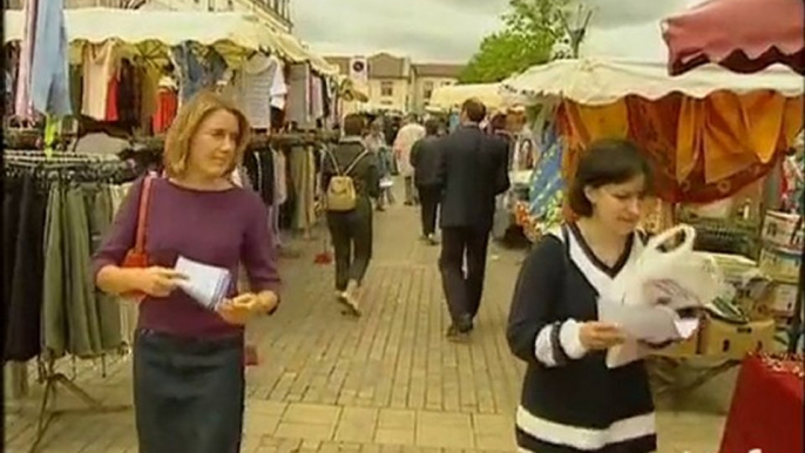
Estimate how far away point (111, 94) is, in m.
8.320
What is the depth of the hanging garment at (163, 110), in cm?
845.3
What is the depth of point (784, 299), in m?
6.422
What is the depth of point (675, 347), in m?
5.867
